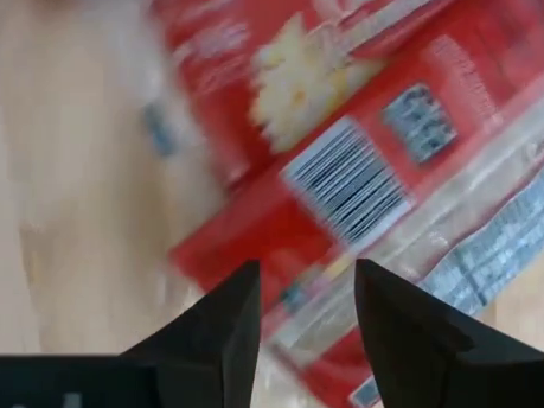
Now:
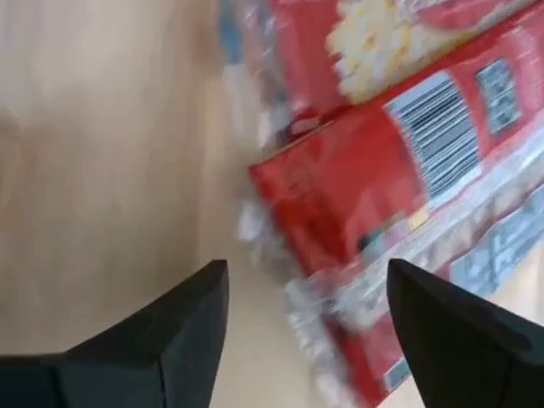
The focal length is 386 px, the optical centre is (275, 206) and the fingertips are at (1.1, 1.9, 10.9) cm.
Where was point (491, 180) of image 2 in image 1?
[426, 211]
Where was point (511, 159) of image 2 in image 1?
[455, 180]
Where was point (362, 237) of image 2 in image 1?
[280, 292]
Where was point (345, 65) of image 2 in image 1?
[274, 128]
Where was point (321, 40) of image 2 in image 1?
[242, 118]
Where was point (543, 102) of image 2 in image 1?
[495, 106]
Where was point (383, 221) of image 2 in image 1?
[298, 276]
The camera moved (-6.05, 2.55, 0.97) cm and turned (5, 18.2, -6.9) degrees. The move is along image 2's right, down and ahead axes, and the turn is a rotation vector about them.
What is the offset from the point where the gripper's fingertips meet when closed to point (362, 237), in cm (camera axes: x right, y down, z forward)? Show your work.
In image 1: (280, 292)
Lens distortion: small
With the camera's turn undone = (280, 292) rotated by (-5, -18.2, 6.9) degrees = (139, 326)
Parallax in x = 139 − 362 = -223 px
Pixels from centre = 139 − 275 = -136 px
Depth = (focal length × move right − pixels from centre × move ahead) / parallax = (386 × (-6.05) − (-136) × 0.97) / (-223) = (-2335.3 − (-131.92)) / (-223) = -2203.38 / (-223) = 9.9 cm
Right of the camera = (x − centre x) × depth / focal length = (362 − 275) × 9.9 / 386 = 2.2 cm
Down from the camera = (y − centre y) × depth / focal length = (237 − 206) × 9.9 / 386 = 0.8 cm
Offset = (right, down, depth) − fingertips = (2.2, 0.8, 9.9) − (1.1, 1.9, 10.9) = (1.1, -1.1, -1.0) cm
If I closed now, would that point be between the fingertips? maybe
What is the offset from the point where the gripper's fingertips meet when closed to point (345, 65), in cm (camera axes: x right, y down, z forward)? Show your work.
In image 1: (274, 128)
Lens distortion: small
With the camera's turn undone = (274, 128) rotated by (-5, -18.2, 6.9) degrees = (156, 153)
Parallax in x = 156 − 345 = -189 px
Pixels from centre = 156 − 275 = -119 px
Depth = (focal length × move right − pixels from centre × move ahead) / parallax = (386 × (-6.05) − (-119) × 0.97) / (-189) = (-2335.3 − (-115.43)) / (-189) = -2219.87 / (-189) = 11.7 cm
Right of the camera = (x − centre x) × depth / focal length = (345 − 275) × 11.7 / 386 = 2.1 cm
Down from the camera = (y − centre y) × depth / focal length = (65 − 206) × 11.7 / 386 = -4.3 cm
Offset = (right, down, depth) − fingertips = (2.1, -4.3, 11.7) − (1.1, 1.9, 10.9) = (1.0, -6.2, 0.8) cm
If I closed now, would that point be between the fingertips? no
